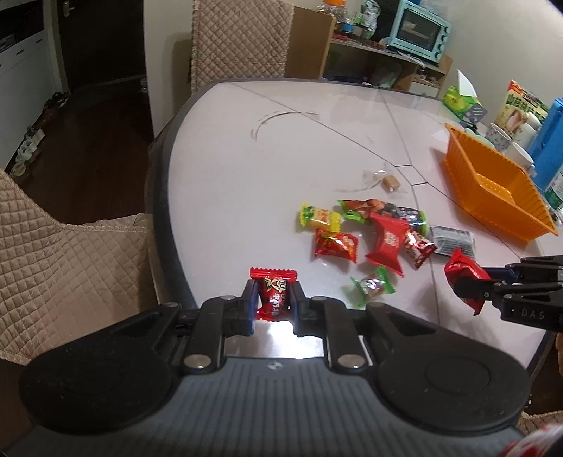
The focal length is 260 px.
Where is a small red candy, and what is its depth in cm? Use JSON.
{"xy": [329, 243], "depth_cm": 25.1}
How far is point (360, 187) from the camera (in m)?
0.341
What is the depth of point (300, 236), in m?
0.274
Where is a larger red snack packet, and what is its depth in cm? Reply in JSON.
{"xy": [272, 281], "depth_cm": 14.8}
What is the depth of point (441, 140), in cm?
51.0
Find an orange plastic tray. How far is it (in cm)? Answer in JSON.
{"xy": [485, 199], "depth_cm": 30.8}
